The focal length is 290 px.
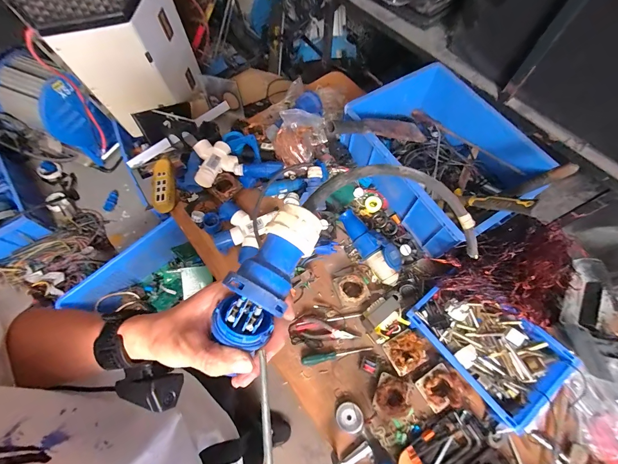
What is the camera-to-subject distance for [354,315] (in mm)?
779

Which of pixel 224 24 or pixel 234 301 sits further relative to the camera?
pixel 224 24

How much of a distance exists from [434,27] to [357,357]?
1.017 meters

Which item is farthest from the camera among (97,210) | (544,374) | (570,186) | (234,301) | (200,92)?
(97,210)

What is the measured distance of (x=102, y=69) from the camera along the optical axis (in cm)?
107.5

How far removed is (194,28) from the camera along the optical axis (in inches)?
61.11

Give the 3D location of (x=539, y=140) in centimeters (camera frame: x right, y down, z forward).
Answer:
(63.8, -25.3, 81.4)

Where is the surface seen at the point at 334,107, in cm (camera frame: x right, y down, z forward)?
(9.3, -44.5, 105.5)

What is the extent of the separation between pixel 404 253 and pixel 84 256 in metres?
1.556

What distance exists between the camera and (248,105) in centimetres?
142.2

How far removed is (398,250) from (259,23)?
181.5 cm

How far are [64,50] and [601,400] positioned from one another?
5.926ft

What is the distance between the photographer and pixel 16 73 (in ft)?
4.361

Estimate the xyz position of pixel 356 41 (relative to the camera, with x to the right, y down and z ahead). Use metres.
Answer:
(0.279, -1.127, 1.740)

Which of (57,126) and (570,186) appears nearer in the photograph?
(570,186)

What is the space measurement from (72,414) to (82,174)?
185.1 cm

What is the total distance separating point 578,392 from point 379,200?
0.646 meters

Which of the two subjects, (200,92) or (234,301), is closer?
(234,301)

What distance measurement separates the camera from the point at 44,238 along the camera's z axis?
1524 mm

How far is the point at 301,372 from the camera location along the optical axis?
0.732 m

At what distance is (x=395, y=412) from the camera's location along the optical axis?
657 mm

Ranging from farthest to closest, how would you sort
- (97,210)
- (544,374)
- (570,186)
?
1. (97,210)
2. (570,186)
3. (544,374)

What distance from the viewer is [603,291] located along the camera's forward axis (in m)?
0.711
